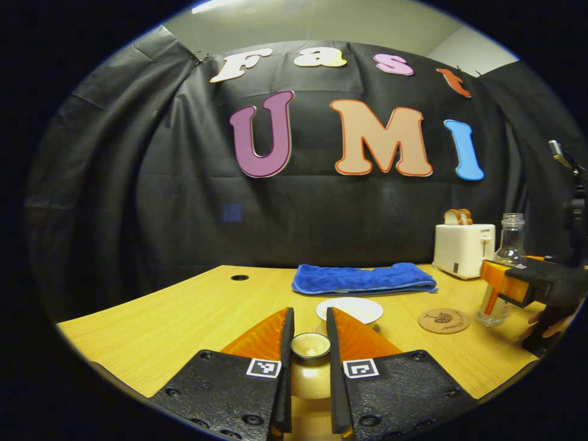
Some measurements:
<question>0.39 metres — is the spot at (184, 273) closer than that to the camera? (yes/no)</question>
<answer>No</answer>
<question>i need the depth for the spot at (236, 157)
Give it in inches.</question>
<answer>It's 25.6 inches away.</answer>
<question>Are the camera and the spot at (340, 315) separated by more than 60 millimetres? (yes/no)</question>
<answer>Yes</answer>
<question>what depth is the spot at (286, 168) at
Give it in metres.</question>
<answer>Looks like 0.602 metres.</answer>
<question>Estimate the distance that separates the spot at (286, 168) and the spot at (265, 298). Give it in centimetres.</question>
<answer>43.4 centimetres or so.</answer>
